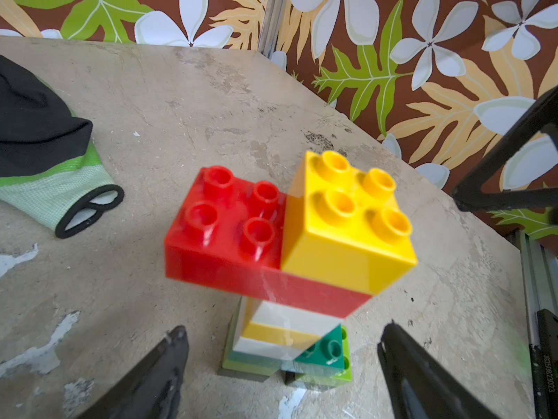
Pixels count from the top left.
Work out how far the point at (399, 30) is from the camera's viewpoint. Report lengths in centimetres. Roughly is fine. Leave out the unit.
46
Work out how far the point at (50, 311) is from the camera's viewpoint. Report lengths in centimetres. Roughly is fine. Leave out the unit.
16
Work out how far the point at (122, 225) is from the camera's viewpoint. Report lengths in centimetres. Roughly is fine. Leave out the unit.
20
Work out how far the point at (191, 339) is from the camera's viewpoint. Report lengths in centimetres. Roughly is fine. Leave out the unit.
17
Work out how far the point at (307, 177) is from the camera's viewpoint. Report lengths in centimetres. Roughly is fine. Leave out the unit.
6
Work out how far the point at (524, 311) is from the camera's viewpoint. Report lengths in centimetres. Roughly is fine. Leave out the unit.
30
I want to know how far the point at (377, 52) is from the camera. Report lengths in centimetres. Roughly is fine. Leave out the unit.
50
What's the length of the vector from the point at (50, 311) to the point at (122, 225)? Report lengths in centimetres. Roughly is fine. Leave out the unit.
7
